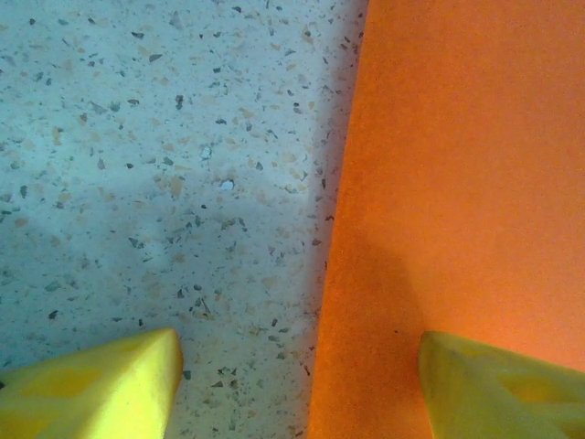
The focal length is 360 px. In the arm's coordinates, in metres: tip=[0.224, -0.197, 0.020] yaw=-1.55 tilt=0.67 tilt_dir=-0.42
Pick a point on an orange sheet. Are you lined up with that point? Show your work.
Orange sheet: at (460, 232)
Where the gripper would land if lowered straight down: (285, 341)
Offset right in the picture ≈ 0.052 m
Offset up in the picture ≈ 0.032 m
Picture right, in the arm's axes = (cos(yaw), sin(yaw)) = (cos(-1.55), sin(-1.55)) = (0.021, -1.000)
Picture up, in the arm's axes = (-sin(yaw), cos(yaw)) = (1.000, 0.021)
Move = offset right × picture right + offset up × picture up = 0.052 × (0.021, -1.000) + 0.032 × (1.000, 0.021) = (0.033, -0.051) m
Goal = tip + move = (0.224, -0.197) + (0.033, -0.051) = (0.257, -0.248) m
Length of the move = √(0.033² + (-0.051)²) = 0.061 m
Lined up (within 0.02 m)? 0.061 ≥ 0.02, so no
